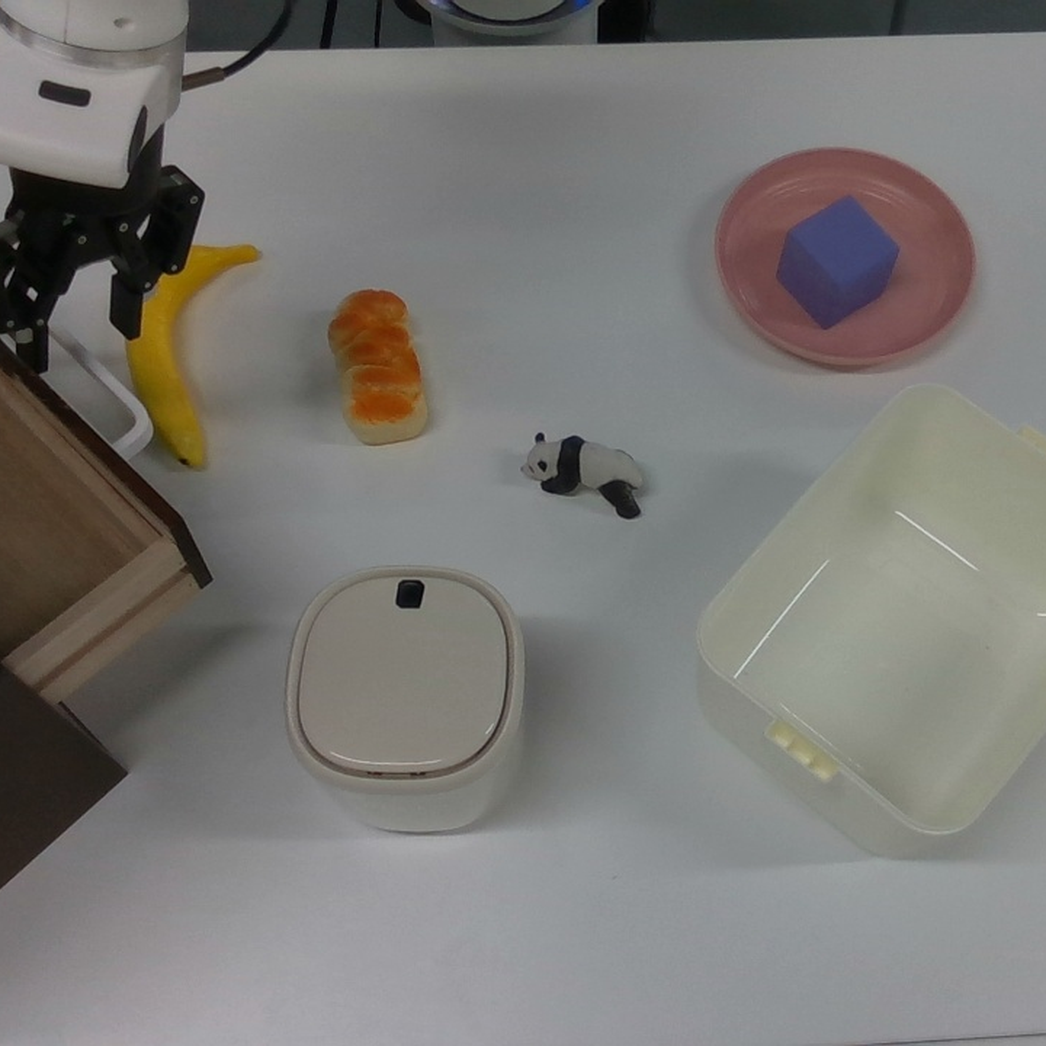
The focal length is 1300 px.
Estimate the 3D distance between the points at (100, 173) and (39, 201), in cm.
9.1
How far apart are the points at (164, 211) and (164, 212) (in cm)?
0.1
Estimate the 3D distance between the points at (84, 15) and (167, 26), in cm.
3.9
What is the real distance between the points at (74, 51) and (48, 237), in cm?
12.6
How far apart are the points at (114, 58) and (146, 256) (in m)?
0.16
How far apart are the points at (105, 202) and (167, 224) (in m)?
0.09
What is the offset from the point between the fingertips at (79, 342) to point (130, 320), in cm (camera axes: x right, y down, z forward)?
2.7, -1.4, 0.9
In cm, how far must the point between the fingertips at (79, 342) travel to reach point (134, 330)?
3.2
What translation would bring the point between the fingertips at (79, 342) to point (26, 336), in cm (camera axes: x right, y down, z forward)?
-1.0, 0.3, -4.7
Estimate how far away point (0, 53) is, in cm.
58.3
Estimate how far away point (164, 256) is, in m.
0.76
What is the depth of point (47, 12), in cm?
57.5
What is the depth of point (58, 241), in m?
0.69
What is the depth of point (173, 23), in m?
0.61
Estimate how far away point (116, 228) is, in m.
0.70
